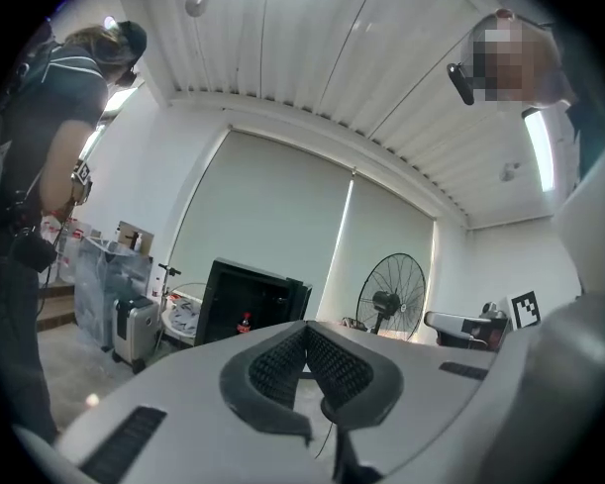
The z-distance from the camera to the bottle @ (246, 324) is 0.66 m.
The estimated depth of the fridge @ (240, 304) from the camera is 0.78 m.
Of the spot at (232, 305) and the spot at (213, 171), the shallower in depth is the spot at (232, 305).
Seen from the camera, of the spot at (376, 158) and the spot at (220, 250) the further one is the spot at (376, 158).
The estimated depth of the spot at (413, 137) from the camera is 1.36 m.
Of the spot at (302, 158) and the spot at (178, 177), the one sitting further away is the spot at (302, 158).
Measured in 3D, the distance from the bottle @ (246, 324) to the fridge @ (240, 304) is 0.16 m.
